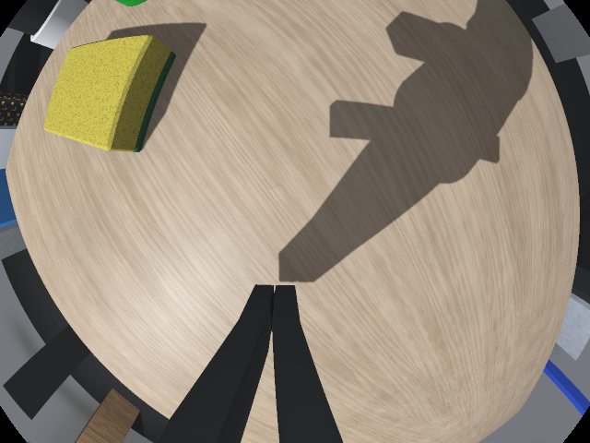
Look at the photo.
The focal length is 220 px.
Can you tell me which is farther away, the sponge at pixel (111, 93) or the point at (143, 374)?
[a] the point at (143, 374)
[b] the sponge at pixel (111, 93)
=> [a] the point at (143, 374)
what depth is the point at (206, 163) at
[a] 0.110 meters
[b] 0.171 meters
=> [a] 0.110 meters
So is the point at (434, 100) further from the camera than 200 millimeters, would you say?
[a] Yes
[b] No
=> [b] No
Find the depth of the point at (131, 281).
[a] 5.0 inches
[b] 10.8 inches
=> [a] 5.0 inches
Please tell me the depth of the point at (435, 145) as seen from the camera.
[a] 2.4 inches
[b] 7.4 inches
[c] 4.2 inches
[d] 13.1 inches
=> [c] 4.2 inches
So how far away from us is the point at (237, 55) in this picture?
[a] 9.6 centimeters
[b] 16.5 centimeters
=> [a] 9.6 centimeters
